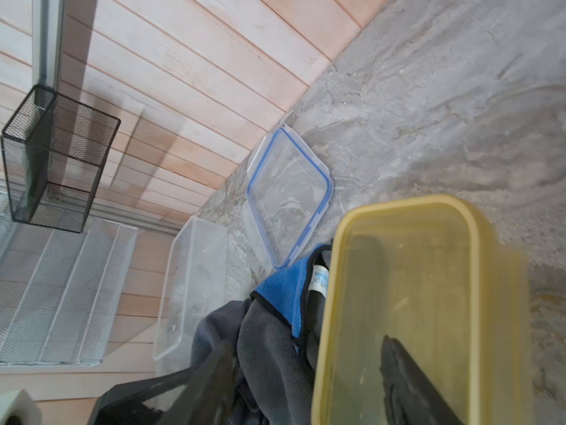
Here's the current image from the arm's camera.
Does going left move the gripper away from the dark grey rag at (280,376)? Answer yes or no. no
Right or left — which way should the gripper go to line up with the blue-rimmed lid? left
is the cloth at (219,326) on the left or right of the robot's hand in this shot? left
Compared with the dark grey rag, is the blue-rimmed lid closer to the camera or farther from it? farther
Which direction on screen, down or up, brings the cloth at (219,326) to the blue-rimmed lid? up
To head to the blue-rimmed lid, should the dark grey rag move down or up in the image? up
